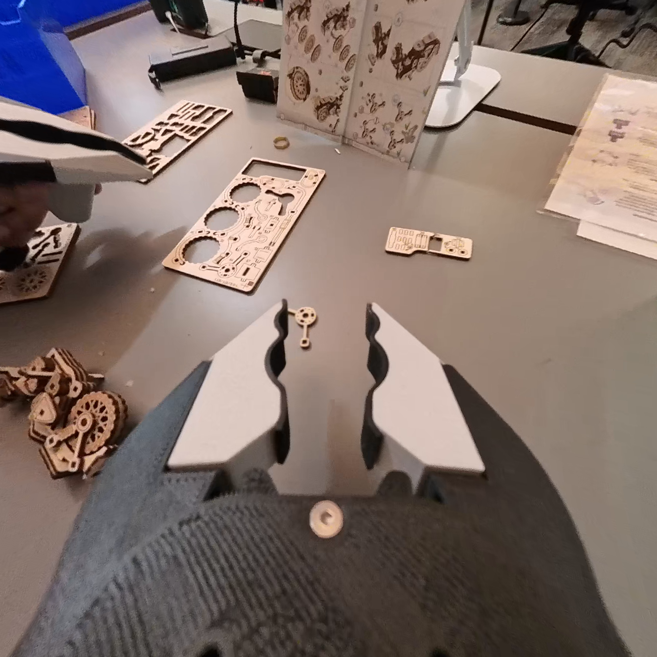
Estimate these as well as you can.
(1) How much distance separates the camera from pixel (357, 147)?
Solution: 0.309 metres
(2) What's the distance from my viewpoint to pixel (390, 28)?
Solution: 0.240 metres
(3) What is the distance between the camera and pixel (512, 221)?
Solution: 0.240 metres
